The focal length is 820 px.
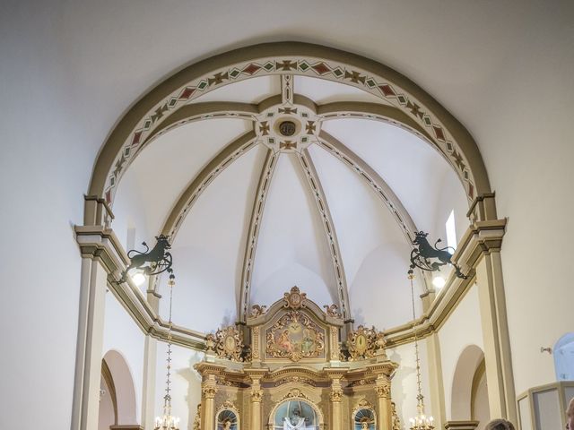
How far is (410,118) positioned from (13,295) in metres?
7.35

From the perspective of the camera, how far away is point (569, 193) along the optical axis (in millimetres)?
8062

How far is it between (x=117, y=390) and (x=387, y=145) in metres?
6.89

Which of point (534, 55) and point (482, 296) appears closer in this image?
point (534, 55)

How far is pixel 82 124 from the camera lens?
34.5 feet

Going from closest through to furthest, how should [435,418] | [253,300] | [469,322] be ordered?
[469,322]
[435,418]
[253,300]

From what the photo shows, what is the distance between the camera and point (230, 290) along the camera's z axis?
61.2ft

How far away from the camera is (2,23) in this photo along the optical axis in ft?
24.5

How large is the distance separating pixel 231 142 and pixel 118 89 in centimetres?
509

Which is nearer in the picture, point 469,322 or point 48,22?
point 48,22

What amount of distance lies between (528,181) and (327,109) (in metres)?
5.79

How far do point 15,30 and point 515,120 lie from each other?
5.73 metres

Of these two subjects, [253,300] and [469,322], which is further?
[253,300]

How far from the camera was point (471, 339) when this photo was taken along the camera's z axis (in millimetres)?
13500

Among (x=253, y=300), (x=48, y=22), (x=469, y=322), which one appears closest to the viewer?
(x=48, y=22)

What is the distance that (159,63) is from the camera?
1120cm

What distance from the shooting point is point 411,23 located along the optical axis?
1045cm

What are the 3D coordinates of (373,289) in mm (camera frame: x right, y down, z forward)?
(1943, 1681, 18375)

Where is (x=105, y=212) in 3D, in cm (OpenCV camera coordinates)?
(-251, -3, 1131)

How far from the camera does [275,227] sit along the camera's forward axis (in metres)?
18.5

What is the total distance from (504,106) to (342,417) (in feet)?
31.0

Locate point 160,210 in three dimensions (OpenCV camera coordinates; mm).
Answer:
(-2537, -99, 16359)

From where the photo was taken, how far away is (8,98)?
7.84 meters
